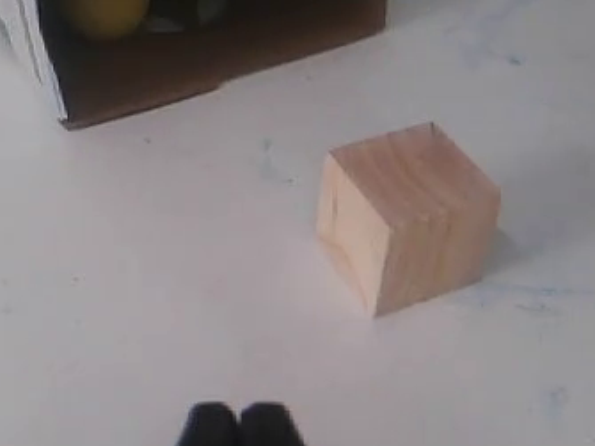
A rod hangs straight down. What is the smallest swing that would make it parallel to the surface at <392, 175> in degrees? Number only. 90
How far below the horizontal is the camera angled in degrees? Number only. 44
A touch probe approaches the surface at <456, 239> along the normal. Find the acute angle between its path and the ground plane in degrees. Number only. 1
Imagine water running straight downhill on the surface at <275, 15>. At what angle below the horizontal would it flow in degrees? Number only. 3
